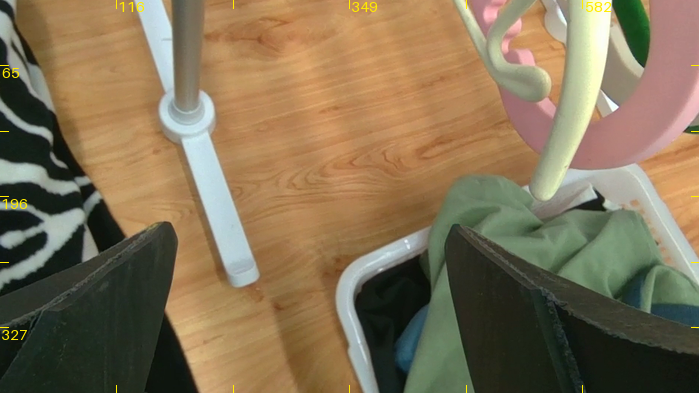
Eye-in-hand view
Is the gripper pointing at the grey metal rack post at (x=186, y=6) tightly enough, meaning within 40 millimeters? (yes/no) no
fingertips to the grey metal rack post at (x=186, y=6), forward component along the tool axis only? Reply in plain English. In the pointing direction, the distance still to close between the jaws and the grey metal rack post at (x=186, y=6) is 213 millimeters.
